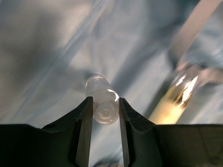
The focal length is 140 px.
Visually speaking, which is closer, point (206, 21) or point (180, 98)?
point (206, 21)

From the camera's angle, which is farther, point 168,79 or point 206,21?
point 168,79

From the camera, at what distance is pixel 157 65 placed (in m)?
0.231

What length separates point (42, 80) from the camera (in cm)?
21.8

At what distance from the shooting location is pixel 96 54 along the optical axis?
0.225m

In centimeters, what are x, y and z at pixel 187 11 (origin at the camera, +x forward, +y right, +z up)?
(19.9, 11.0, 10.5)

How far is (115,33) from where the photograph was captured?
224 mm

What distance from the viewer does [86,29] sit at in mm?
214

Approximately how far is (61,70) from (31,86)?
0.176 ft

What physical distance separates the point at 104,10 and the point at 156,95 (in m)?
0.168

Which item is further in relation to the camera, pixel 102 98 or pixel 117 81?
pixel 117 81

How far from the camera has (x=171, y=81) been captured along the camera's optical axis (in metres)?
0.251

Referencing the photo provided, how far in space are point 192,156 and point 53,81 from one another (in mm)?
221

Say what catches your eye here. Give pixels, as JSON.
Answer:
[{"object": "small clear bottle", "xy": [101, 94]}]

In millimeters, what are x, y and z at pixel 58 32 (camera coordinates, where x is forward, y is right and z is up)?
(214, -83, 80)

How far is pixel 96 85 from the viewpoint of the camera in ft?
0.604

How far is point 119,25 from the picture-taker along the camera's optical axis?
0.220 meters

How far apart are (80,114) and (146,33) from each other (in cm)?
18.4
